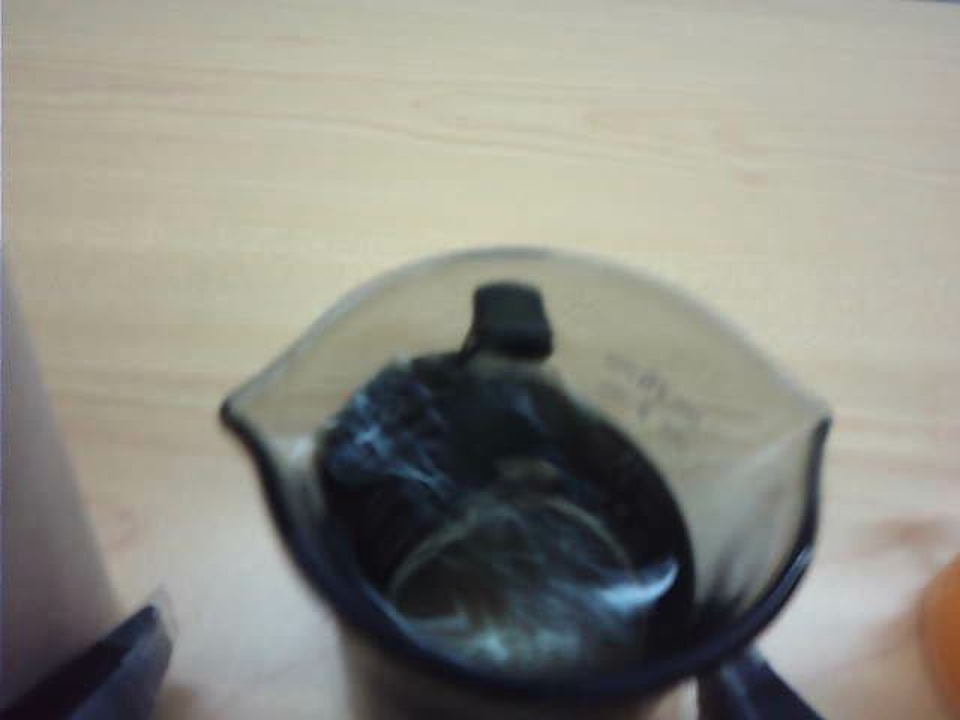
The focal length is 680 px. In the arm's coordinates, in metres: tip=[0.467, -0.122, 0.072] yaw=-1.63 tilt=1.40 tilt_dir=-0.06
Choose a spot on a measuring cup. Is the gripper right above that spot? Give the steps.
Measuring cup: pixel (761, 443)
Spot straight below the gripper: (426, 692)
Gap right in the picture ≈ 0.070 m
Gap up in the picture ≈ 0.058 m
Picture right, in the arm's axes = (cos(yaw), sin(yaw)) = (cos(-1.63), sin(-1.63)) = (-0.059, -0.998)
Picture up, in the arm's axes = (-sin(yaw), cos(yaw)) = (0.998, -0.059)
Move = gap right × picture right + gap up × picture up = 0.070 × (-0.059, -0.998) + 0.058 × (0.998, -0.059) = (0.054, -0.073) m
Target = tip + move = (0.467, -0.122) + (0.054, -0.073) = (0.521, -0.195) m
Length of the move = √(0.054² + (-0.073)²) = 0.091 m
Lined up (within 0.02 m)? 0.091 ≥ 0.02, so no
